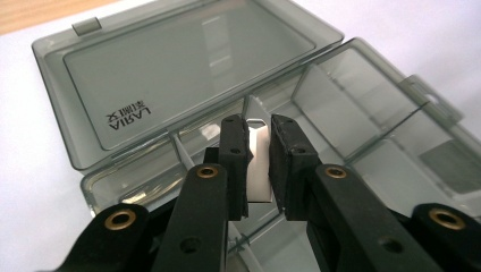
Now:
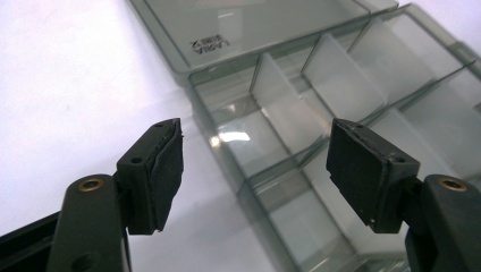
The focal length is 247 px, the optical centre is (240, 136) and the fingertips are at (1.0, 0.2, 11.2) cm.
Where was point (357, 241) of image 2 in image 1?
out of view
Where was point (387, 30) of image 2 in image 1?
[328, 74]
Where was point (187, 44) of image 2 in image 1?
[104, 117]
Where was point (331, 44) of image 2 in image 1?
[257, 106]
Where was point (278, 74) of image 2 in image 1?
[184, 153]
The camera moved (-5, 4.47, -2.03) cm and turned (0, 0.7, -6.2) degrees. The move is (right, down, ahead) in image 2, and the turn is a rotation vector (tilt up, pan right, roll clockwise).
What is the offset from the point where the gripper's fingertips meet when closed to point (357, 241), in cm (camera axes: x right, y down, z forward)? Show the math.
Match in image 1: out of view, so can't triangulate
Estimated depth ≈ 14.4 cm
Right of the camera = (x - centre x) × depth / focal length = (357 - 240) × 14.4 / 247 = 6.8 cm
Down from the camera = (y - centre y) × depth / focal length = (241 - 136) × 14.4 / 247 = 6.1 cm
Offset = (right, down, depth) - fingertips = (6.8, 6.1, 14.4) - (1.0, 0.2, 11.2) = (5.8, 5.9, 3.2) cm
Between the fingers? no
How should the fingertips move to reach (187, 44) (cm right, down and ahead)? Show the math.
Match in image 1: (104, 117)
Lens distortion: small
With the camera's turn undone = (104, 117) rotated by (0, -0.7, 6.2) degrees = (103, 102)
Shift in x = 103 - 187 = -84 px
Pixels from centre = 103 - 240 = -137 px
Depth = (focal length × move right - pixels from centre × move ahead) / shift = (247 × (-5) - (-137) × (-2.03)) / (-84) = (-1235 - 278.11) / (-84) = -1513.11 / (-84) = 18.0 cm
Right of the camera = (x - centre x) × depth / focal length = (187 - 240) × 18.0 / 247 = -3.9 cm
Down from the camera = (y - centre y) × depth / focal length = (44 - 136) × 18.0 / 247 = -6.7 cm
Offset = (right, down, depth) - fingertips = (-3.9, -6.7, 18.0) - (1.0, 0.2, 11.2) = (-4.9, -6.9, 6.8) cm
Between the fingers? no
